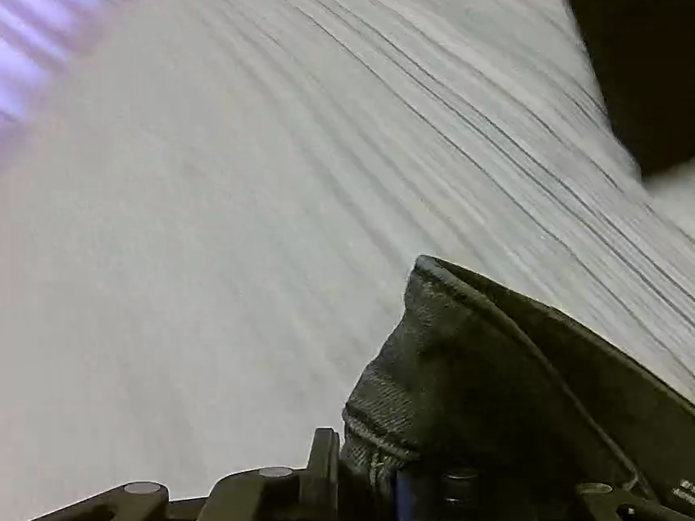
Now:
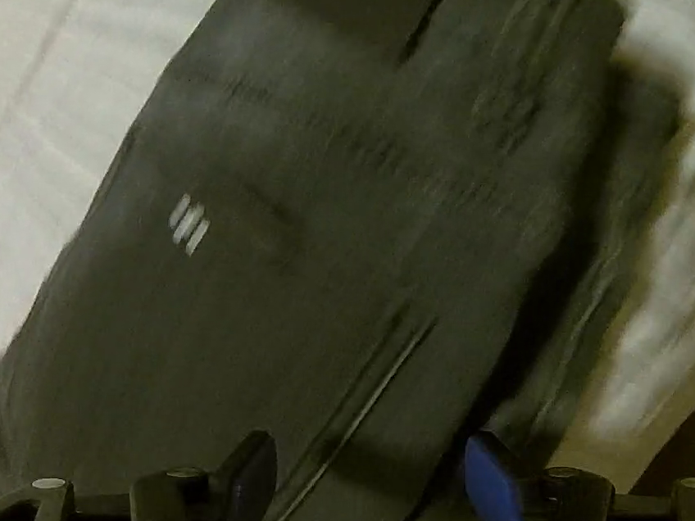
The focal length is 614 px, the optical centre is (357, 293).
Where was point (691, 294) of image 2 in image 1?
out of view
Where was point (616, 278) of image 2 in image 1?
out of view
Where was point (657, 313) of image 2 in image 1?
out of view
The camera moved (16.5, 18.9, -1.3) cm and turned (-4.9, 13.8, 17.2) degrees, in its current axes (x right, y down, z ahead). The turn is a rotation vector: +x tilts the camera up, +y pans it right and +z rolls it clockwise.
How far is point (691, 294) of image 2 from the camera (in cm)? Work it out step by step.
In image 1: out of view, so can't triangulate
Estimated depth: about 19.1 cm
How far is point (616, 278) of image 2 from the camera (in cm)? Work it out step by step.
In image 1: out of view, so can't triangulate
Estimated depth: about 17.0 cm
